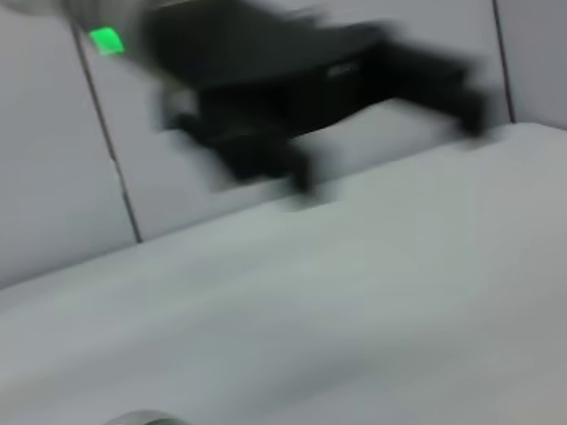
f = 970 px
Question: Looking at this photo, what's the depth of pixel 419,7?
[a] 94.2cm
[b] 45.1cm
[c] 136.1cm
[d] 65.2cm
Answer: a

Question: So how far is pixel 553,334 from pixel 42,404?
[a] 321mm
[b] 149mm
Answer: a

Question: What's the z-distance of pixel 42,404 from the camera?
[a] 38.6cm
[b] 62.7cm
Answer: b

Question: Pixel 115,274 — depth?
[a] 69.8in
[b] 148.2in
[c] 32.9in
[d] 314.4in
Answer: c

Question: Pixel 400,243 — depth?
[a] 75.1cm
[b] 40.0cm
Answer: a

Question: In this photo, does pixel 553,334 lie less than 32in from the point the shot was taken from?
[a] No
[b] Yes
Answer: b

